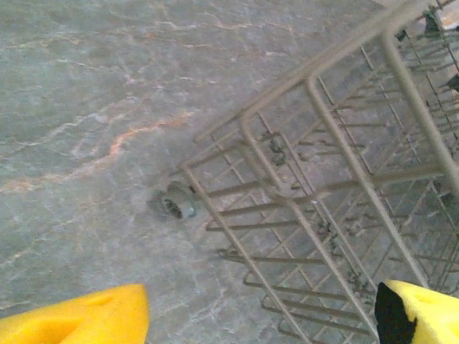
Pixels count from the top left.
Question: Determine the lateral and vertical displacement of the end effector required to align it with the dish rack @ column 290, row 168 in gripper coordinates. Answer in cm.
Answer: right 3 centimeters; down 10 centimeters

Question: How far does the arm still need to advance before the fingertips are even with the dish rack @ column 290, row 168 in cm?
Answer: 29 centimeters

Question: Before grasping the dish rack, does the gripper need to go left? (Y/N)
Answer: N

